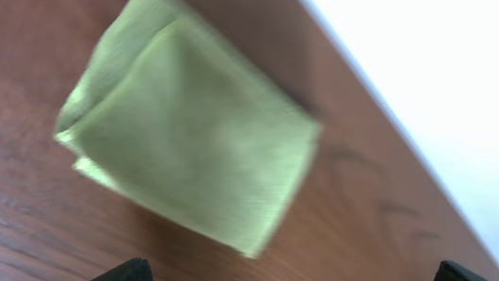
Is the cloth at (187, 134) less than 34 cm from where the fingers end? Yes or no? Yes.
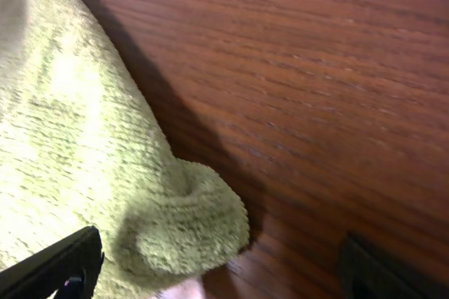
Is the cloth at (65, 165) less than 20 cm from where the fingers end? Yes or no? Yes.
